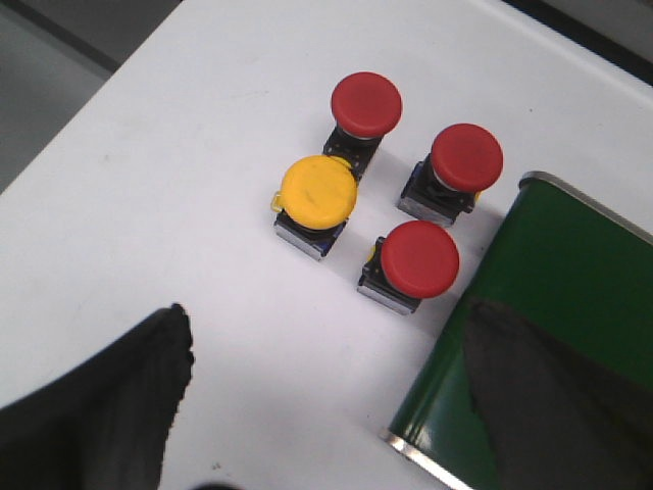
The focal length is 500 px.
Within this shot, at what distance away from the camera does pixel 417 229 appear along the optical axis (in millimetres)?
248

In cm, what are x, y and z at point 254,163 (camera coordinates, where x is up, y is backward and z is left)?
(3.8, -32.9, 4.8)

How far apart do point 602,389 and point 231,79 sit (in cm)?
31.5

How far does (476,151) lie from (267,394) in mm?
178

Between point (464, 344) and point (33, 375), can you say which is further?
point (33, 375)

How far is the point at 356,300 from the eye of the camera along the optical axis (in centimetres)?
31.0

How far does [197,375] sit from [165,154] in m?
0.140

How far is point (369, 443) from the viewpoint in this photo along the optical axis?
0.285 meters

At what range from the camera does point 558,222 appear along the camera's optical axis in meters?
0.261

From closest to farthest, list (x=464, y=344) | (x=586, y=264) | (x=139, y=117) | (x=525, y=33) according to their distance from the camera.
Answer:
(x=464, y=344)
(x=586, y=264)
(x=139, y=117)
(x=525, y=33)

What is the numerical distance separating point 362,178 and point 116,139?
0.530 feet

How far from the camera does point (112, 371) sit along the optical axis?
0.085 meters

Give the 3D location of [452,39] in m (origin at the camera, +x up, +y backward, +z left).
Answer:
(0.135, -0.372, -0.092)

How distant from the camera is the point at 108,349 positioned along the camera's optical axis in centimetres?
9.4

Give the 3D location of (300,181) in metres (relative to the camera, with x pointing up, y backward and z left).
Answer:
(0.021, -0.249, 0.013)

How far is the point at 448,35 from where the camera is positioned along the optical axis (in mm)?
372

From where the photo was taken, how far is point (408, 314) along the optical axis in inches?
12.20

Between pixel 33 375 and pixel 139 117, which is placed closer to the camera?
pixel 33 375

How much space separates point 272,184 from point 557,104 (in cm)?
21.3

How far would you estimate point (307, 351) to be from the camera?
0.974ft

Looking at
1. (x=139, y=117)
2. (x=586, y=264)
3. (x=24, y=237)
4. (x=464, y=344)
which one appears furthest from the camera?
(x=139, y=117)
